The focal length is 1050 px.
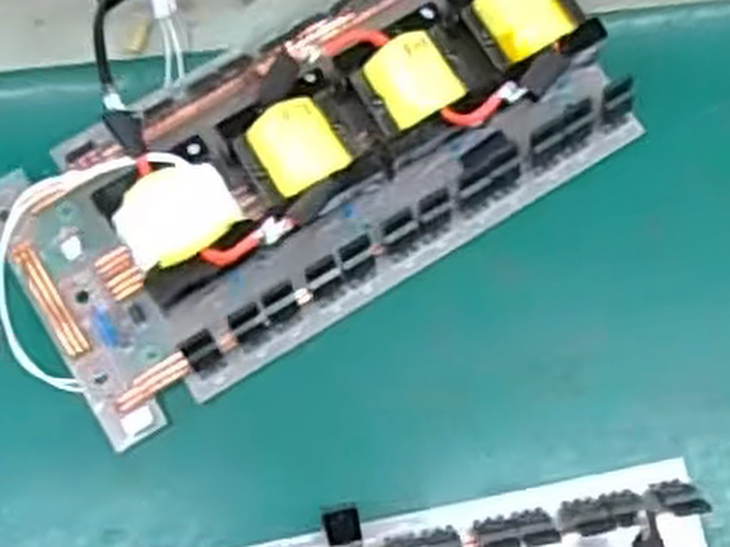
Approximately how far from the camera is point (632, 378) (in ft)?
1.57

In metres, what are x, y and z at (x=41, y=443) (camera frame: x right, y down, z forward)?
(-0.144, 0.076, 0.470)

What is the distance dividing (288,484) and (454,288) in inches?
4.64

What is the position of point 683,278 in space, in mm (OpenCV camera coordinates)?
(151, 2, 496)

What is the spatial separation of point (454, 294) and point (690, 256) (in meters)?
0.12

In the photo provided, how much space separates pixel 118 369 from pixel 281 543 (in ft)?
0.35

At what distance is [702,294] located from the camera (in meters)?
0.50

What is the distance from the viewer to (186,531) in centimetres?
46.8

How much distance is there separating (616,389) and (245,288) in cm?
17.5

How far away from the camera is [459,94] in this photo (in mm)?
468

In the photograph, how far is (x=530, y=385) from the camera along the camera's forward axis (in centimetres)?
48.1

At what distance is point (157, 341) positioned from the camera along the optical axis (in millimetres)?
480

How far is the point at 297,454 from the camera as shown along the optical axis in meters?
0.48

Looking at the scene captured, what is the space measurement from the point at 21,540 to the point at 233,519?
0.09 metres

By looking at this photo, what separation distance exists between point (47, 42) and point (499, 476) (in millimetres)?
307

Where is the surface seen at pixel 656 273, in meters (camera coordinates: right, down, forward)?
(0.137, 0.000, 0.494)

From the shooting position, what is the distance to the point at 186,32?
0.52 meters

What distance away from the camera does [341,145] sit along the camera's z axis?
0.47 m
